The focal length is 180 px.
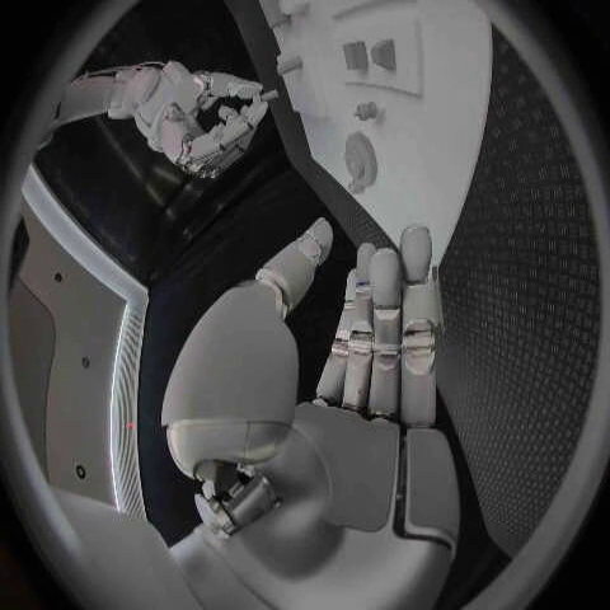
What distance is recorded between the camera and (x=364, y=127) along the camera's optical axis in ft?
0.537

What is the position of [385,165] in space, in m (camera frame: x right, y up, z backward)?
(0.092, 0.131, -0.169)

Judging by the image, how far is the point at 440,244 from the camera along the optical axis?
0.466 feet

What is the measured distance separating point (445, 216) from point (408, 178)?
0.051 m

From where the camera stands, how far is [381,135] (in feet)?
0.474

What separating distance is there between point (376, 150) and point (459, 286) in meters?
0.153

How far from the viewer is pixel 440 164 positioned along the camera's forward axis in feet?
0.318

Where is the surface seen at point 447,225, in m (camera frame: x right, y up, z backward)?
(0.126, 0.057, -0.120)

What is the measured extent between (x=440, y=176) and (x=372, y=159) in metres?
0.096

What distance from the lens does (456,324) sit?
0.158 m

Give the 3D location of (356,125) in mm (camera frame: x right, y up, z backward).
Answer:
(63, 186, -175)

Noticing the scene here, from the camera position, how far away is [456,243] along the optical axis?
118 mm

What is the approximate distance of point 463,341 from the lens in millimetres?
153

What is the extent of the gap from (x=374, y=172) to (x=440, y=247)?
11.0 cm

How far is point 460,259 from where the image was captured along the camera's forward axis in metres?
0.120

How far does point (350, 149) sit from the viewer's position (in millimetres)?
195
